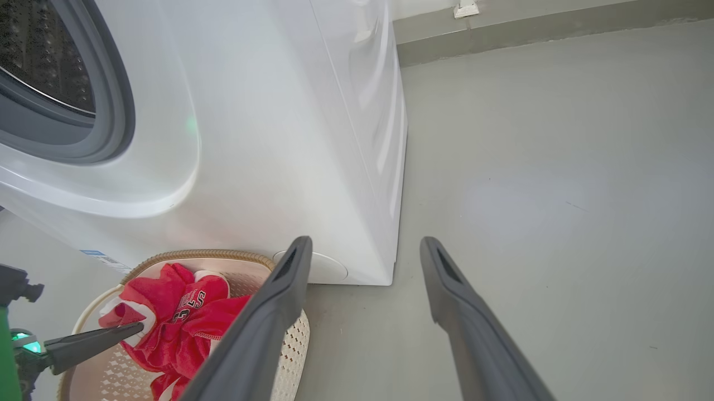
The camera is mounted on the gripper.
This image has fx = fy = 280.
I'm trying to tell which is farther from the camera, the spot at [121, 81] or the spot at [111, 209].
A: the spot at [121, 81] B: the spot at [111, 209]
B: the spot at [111, 209]
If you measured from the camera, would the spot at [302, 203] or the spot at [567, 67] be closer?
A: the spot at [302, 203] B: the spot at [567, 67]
A: the spot at [302, 203]
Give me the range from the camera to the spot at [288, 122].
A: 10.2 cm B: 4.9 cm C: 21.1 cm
C: 21.1 cm
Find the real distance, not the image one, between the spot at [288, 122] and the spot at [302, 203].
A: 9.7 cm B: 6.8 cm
A: 9.7 cm
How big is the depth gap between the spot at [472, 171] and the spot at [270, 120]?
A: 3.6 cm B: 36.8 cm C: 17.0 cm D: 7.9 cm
B: 36.8 cm
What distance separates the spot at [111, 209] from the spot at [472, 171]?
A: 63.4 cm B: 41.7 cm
A: 63.4 cm
